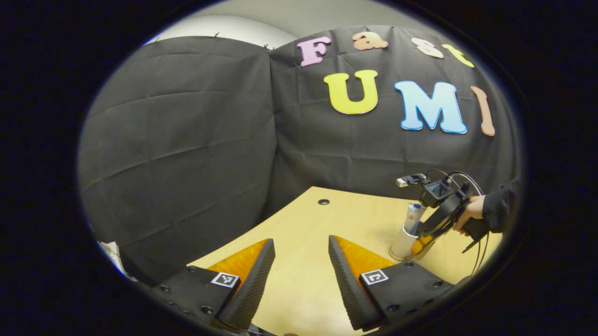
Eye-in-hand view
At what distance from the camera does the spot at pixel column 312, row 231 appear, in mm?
489 mm
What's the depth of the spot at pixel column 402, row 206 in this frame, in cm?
58.7 cm
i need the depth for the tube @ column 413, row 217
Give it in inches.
10.9 in
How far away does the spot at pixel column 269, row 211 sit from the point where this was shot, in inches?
47.9 in
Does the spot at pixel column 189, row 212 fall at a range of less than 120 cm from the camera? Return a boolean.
true
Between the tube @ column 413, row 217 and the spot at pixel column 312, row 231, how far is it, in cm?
33.9 cm
